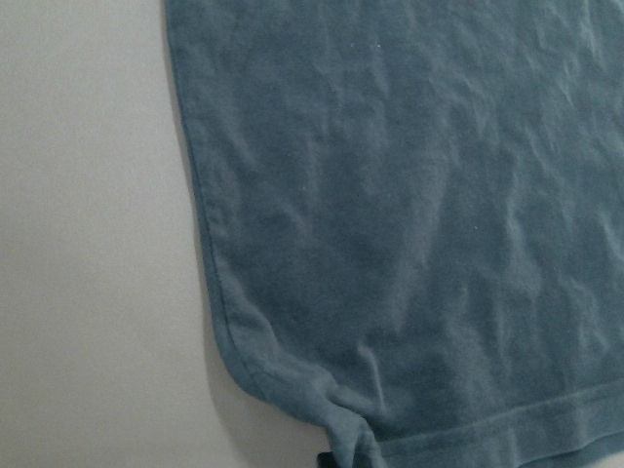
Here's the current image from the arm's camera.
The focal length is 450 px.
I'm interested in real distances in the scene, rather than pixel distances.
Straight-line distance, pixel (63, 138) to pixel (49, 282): 5.4 cm.
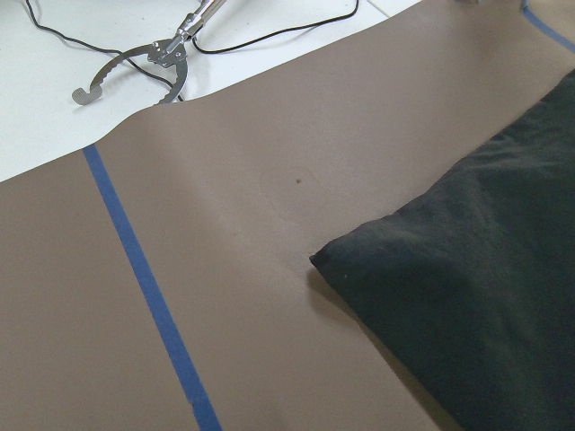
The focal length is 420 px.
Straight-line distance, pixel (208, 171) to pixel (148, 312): 10.9 cm.
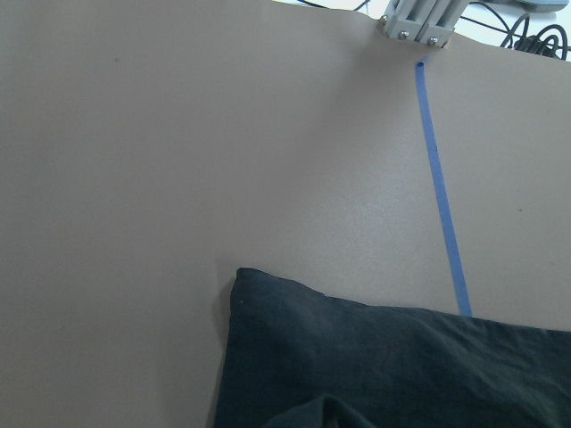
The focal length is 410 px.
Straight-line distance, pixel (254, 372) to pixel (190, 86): 23.4 cm.
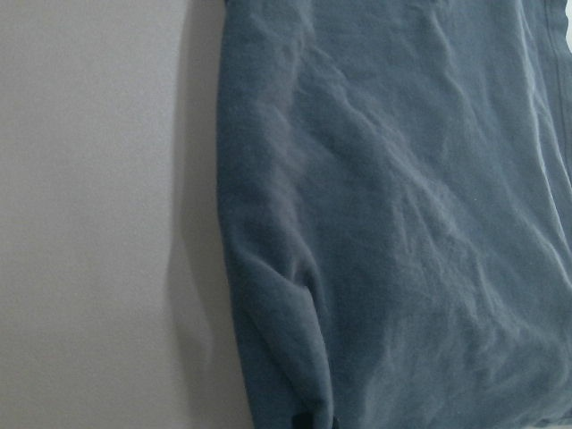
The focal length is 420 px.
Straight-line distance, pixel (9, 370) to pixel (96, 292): 3.2 cm.
